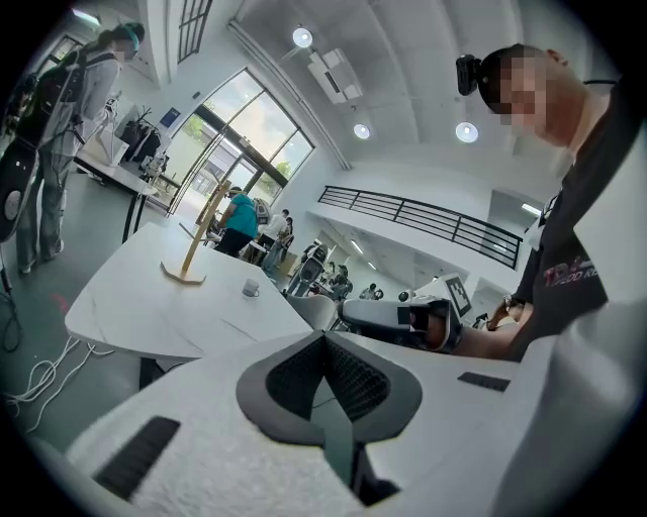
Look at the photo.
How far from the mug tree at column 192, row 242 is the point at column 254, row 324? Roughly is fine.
1 ft
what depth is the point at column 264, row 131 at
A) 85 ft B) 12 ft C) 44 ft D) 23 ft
B) 12 ft
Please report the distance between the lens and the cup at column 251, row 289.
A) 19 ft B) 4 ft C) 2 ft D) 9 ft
C) 2 ft
